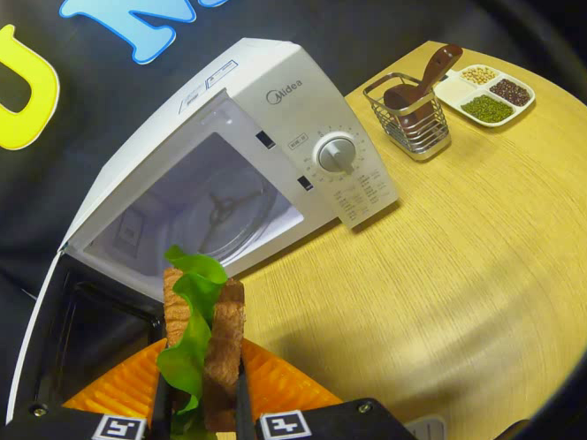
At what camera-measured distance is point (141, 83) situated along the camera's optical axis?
46.3 centimetres

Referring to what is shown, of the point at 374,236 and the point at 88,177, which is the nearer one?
the point at 374,236

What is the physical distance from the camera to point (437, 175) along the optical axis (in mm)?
352

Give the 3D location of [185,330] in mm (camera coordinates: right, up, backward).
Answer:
(-41, -52, -101)

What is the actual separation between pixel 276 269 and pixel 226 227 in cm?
10.7

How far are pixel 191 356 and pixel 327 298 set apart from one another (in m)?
0.248

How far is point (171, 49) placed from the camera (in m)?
0.443

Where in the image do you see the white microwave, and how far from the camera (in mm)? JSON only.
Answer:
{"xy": [285, 111], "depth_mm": 234}

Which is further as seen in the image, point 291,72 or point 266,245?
point 266,245

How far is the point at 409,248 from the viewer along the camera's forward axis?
0.315m

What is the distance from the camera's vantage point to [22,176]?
0.458 metres

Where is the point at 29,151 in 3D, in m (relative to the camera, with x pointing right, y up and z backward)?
(-0.608, 0.201, -0.435)

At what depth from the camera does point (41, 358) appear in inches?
6.03

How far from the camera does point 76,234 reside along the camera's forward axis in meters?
0.270

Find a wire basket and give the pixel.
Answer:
(414, 125)

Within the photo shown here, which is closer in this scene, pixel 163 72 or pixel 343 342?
pixel 343 342

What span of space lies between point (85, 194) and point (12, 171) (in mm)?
230

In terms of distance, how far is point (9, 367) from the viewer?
21.08 inches
